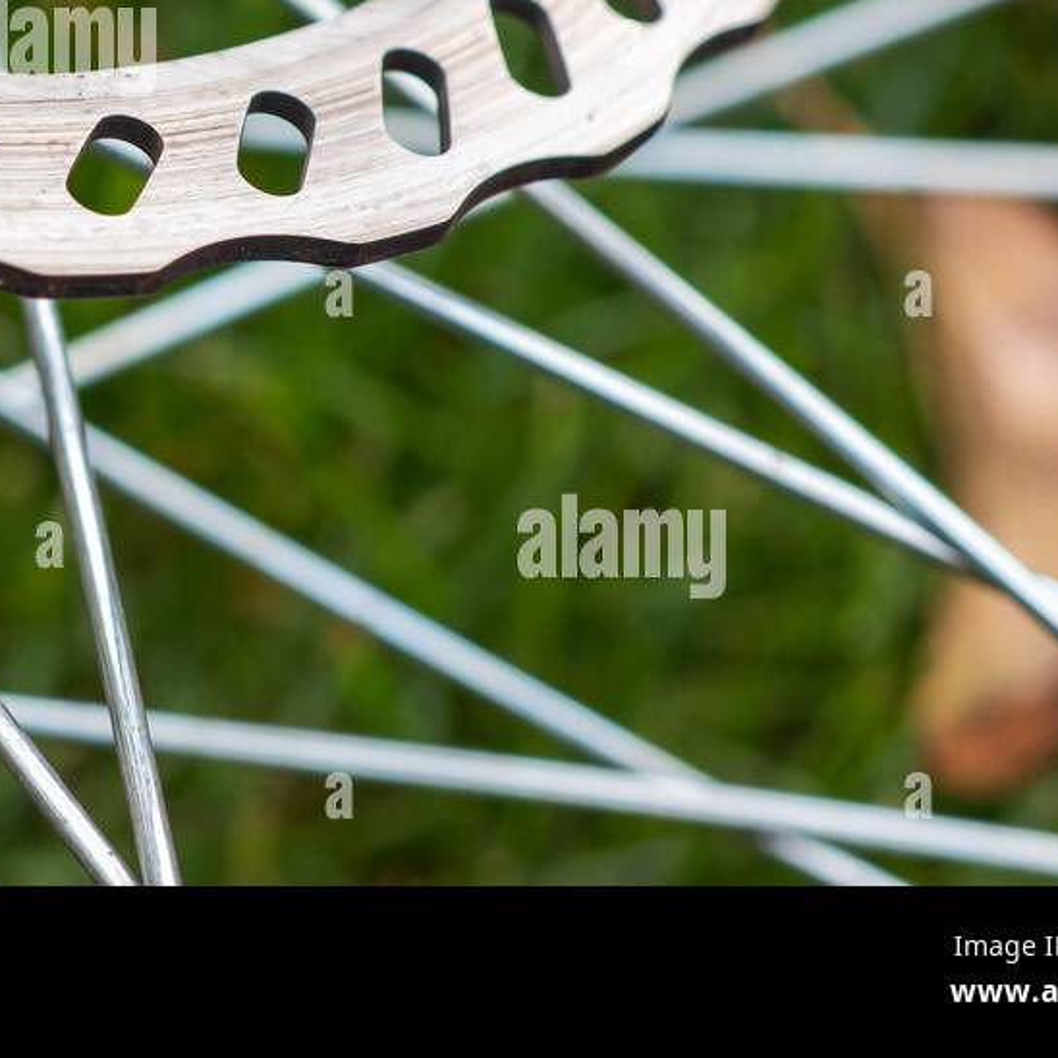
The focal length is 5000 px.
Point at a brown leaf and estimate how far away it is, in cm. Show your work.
Location: (1022, 475)
Endpoints: (1016, 782), (1028, 205)
Size in the image = √((1028 − 1016)² + (782 − 205)²) = 577 px
True size ≈ 5.3 cm
Depth = focal length × true size / size in the image = 5000 × 5.3 / 577 = 45.9 cm
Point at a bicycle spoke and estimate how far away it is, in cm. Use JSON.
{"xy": [472, 777], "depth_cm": 37.9}
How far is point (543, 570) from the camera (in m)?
0.458
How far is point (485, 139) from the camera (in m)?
0.316
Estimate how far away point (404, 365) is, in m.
0.481
